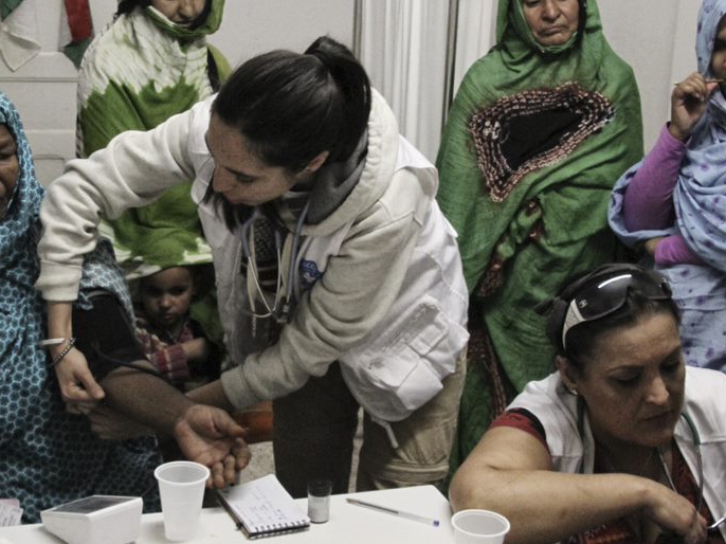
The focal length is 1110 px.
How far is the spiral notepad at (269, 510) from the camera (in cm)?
171.1
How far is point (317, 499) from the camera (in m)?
1.688
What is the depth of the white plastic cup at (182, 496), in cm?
161.4
